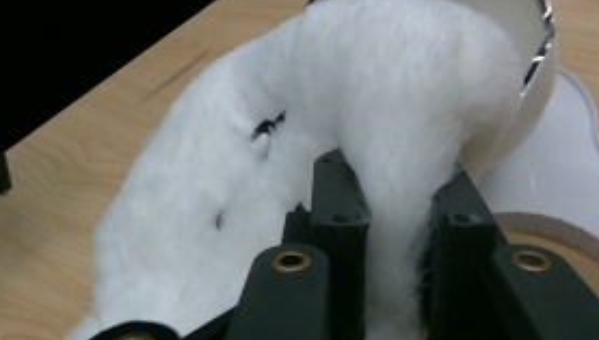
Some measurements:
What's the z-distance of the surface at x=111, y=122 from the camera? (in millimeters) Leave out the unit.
413
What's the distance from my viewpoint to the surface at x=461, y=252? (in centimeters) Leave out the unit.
7.3
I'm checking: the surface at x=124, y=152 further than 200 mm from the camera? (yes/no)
yes
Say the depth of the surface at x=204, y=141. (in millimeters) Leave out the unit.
151
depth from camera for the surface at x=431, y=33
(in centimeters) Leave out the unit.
8.8
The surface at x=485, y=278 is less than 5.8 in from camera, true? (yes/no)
yes
